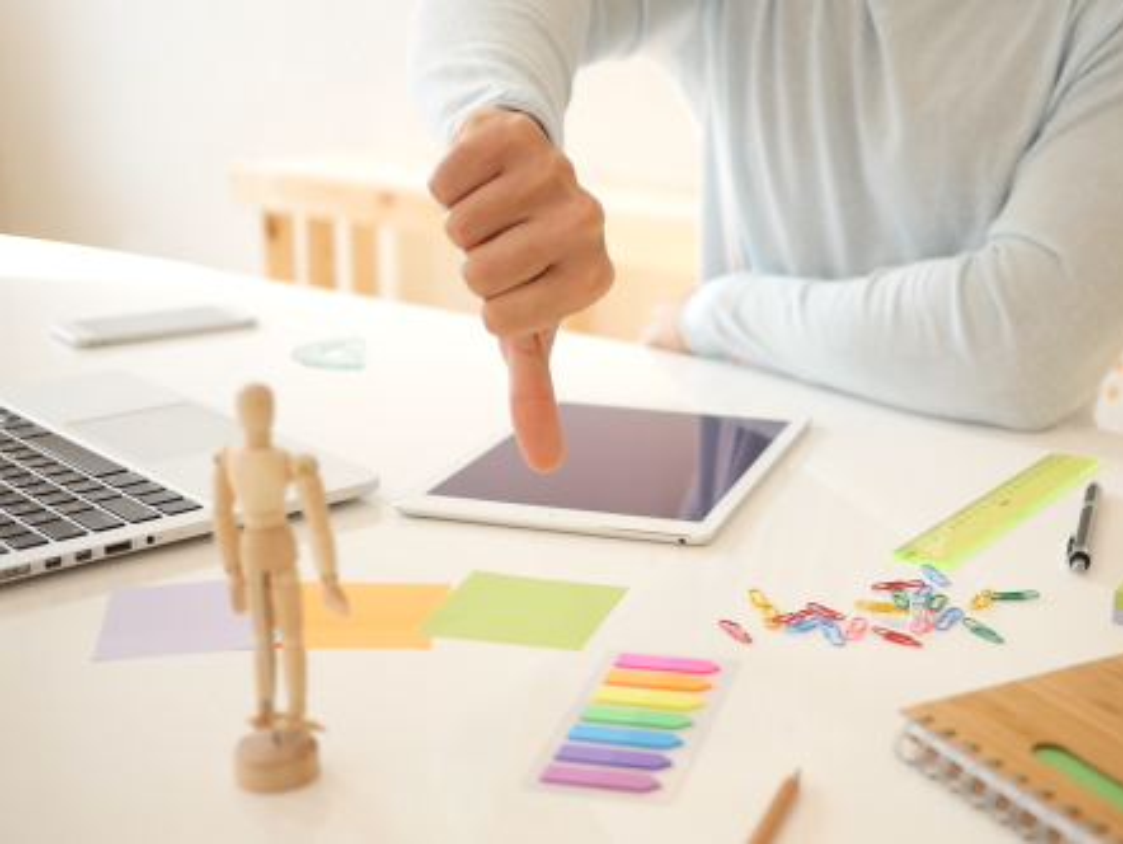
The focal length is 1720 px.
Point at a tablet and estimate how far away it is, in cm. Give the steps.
Location: (616, 476)
Edge pixels: (397, 507), (799, 435)
Apparent size = sqrt((799 - 397)^2 + (507 - 435)^2) = 408 px
Actual size: about 25.4 cm
Distance from the camera = focal length * actual size / apparent size = 1720 * 25.4 / 408 = 107.1 cm
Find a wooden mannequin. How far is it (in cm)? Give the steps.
Location: (270, 588)
Edge pixels: (260, 385), (285, 786)
Apparent size = sqrt((285 - 260)^2 + (786 - 385)^2) = 402 px
Actual size: about 16.9 cm
Distance from the camera = focal length * actual size / apparent size = 1720 * 16.9 / 402 = 72.3 cm
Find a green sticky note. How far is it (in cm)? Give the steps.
Location: (524, 611)
Edge pixels: (428, 616), (613, 608)
Apparent size = sqrt((613 - 428)^2 + (616 - 608)^2) = 185 px
Actual size: about 9.7 cm
Distance from the camera = focal length * actual size / apparent size = 1720 * 9.7 / 185 = 90.2 cm
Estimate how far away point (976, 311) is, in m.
1.294
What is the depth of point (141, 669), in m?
0.836
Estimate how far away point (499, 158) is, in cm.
95.6
